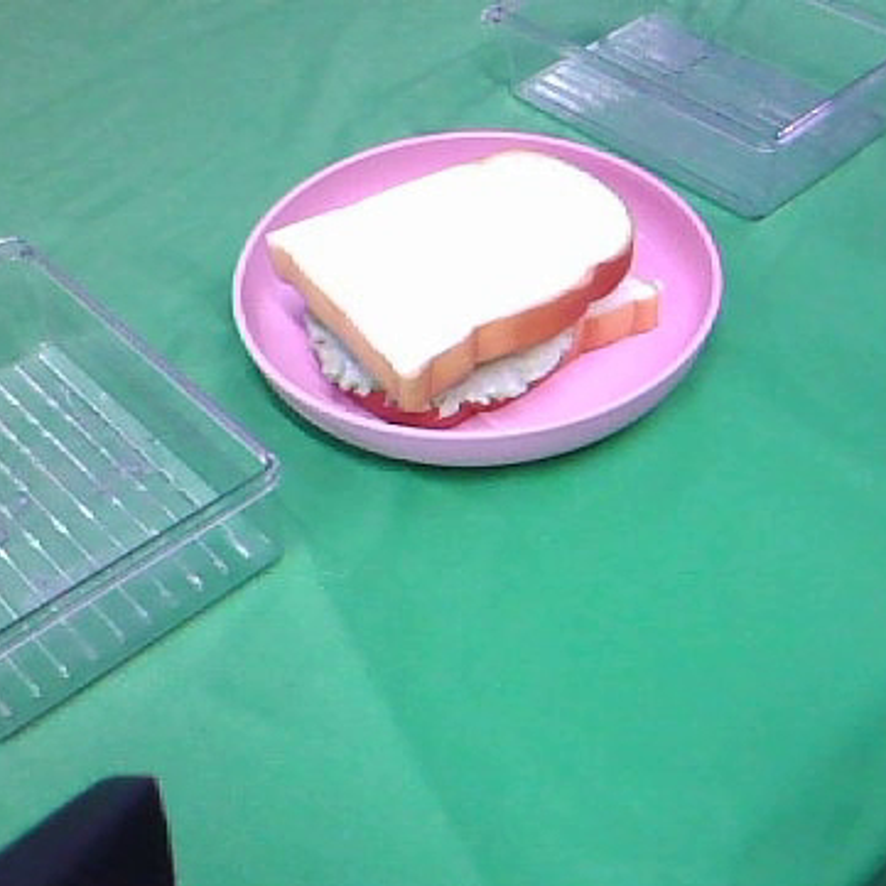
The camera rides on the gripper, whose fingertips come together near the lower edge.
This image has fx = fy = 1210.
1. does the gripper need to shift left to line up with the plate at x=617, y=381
no
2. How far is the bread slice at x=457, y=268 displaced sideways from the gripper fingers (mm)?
34 millimeters left
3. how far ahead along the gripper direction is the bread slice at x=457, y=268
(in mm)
401 millimeters
